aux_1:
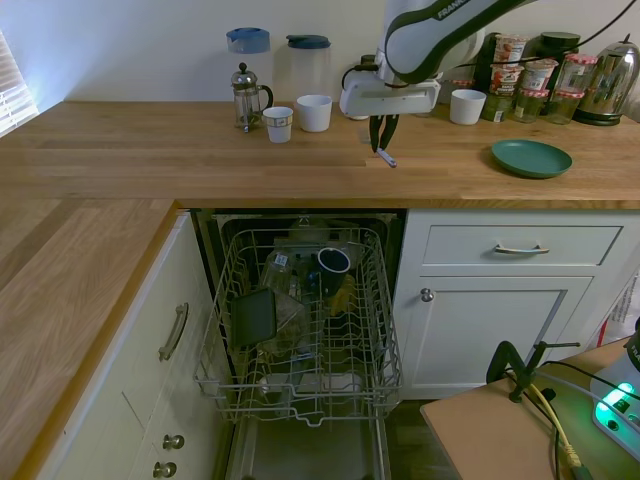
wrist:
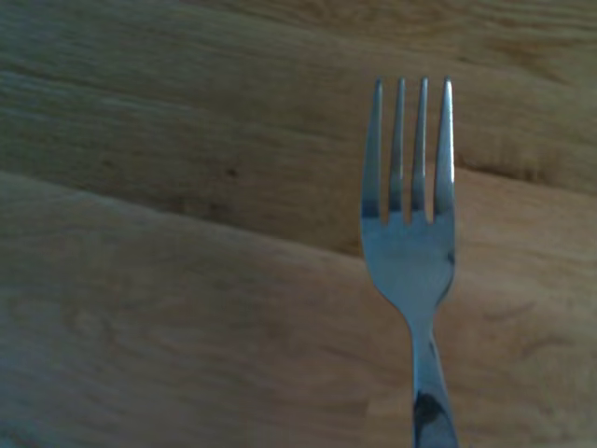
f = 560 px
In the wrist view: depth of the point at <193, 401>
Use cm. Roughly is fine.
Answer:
23 cm
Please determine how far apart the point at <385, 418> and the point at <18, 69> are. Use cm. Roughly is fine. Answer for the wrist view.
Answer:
22 cm
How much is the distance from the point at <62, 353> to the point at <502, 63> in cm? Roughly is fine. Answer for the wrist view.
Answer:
23 cm
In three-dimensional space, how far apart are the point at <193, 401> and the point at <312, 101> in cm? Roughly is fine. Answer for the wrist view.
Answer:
14 cm
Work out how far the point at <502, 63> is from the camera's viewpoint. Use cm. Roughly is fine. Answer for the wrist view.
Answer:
25 cm
